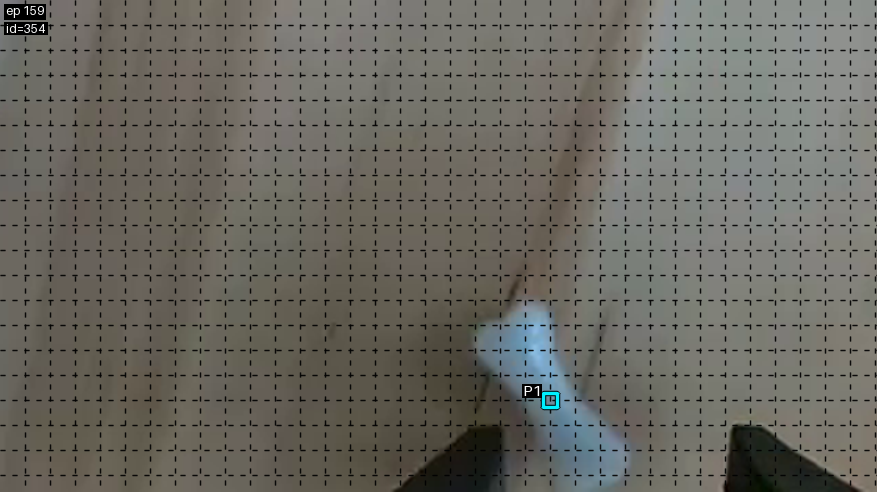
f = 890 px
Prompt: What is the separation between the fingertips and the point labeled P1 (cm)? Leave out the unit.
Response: 1.5

